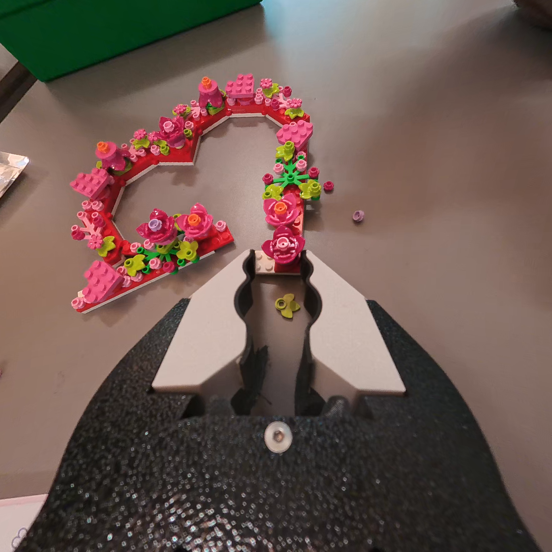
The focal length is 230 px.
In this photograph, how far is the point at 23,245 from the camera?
182 millimetres

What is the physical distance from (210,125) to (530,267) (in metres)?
0.26

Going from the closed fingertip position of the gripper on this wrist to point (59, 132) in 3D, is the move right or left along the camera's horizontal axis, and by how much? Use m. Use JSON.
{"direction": "left", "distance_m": 0.211}

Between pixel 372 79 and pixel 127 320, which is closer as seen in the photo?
pixel 127 320

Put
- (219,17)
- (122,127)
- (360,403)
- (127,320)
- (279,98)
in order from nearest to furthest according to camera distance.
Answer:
(360,403) → (127,320) → (279,98) → (122,127) → (219,17)

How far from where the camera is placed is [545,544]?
0.333 ft

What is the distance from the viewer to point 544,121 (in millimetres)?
181

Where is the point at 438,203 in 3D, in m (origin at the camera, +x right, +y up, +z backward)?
(0.115, 0.051, -0.165)

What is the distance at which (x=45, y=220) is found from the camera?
0.19 m

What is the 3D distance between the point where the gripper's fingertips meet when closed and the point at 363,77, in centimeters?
20.0

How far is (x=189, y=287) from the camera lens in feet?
0.52

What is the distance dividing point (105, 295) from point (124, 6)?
0.962ft

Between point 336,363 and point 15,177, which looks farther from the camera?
point 15,177

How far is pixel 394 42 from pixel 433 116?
0.349 feet

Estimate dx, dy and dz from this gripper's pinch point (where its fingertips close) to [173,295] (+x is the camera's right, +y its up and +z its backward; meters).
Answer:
(-0.070, -0.028, -0.006)

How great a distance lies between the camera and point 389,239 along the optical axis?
0.520 feet

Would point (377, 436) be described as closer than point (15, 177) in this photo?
Yes

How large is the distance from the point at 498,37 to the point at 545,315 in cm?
26.8

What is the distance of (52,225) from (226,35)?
0.882 feet

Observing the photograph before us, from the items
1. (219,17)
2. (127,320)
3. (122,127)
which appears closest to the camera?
(127,320)

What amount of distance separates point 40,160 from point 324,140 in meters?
0.26

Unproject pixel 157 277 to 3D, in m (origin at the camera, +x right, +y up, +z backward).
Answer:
(-0.080, -0.001, -0.156)

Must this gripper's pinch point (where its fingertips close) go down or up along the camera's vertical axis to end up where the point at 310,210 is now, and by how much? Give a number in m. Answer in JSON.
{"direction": "up", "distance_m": 0.033}

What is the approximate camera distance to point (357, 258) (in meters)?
0.16

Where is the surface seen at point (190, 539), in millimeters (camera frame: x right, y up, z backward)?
(-14, -43, -37)

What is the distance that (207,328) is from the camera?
81 mm

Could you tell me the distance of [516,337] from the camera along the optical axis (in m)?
0.13
